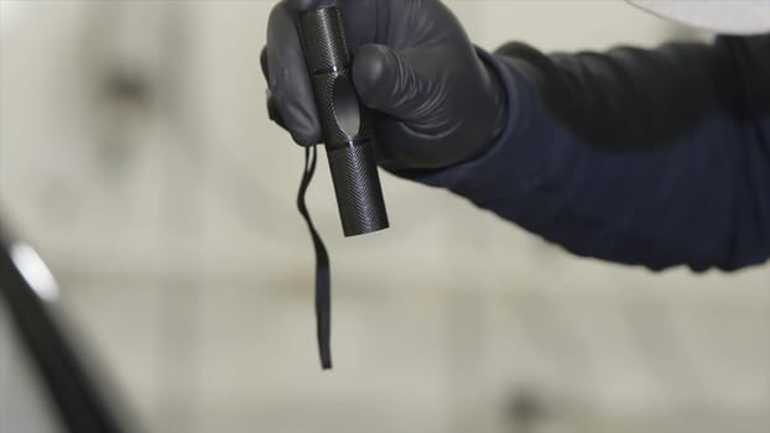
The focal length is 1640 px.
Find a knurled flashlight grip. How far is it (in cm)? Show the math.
Location: (343, 124)
Opposite edges: (316, 10), (365, 233)
Span in the image = √((365 - 316)² + (233 - 10)²) = 228 px
Physical span ≈ 12.4 cm
Distance from the camera = focal length × physical span / span in the image = 1640 × 12.4 / 228 = 89.2 cm
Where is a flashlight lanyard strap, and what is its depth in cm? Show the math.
Location: (320, 262)
Opposite edges: (305, 149), (327, 369)
Span in the image = √((327 - 305)² + (369 - 149)²) = 221 px
Physical span ≈ 13.4 cm
Distance from the camera = focal length × physical span / span in the image = 1640 × 13.4 / 221 = 99.4 cm
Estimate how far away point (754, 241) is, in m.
1.217
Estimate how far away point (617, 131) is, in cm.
118.1
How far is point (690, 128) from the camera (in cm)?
121.9
